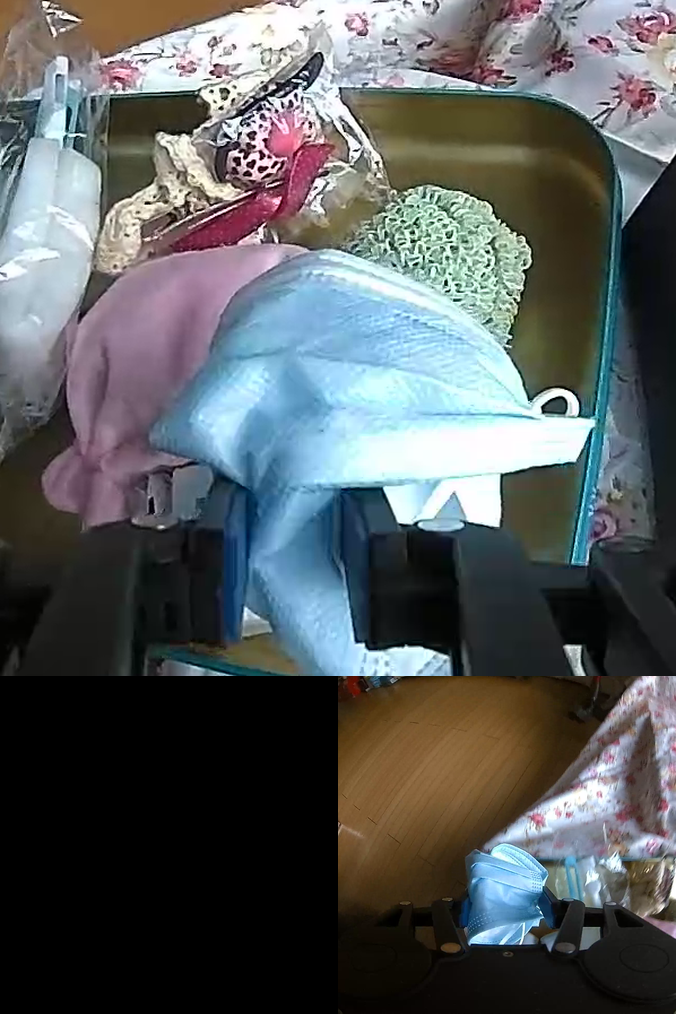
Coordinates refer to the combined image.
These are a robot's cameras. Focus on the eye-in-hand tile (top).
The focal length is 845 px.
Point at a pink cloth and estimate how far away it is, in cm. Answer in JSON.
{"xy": [143, 329], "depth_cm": 25.6}
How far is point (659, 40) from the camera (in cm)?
33.1
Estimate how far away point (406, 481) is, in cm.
12.7
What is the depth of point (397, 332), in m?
0.14
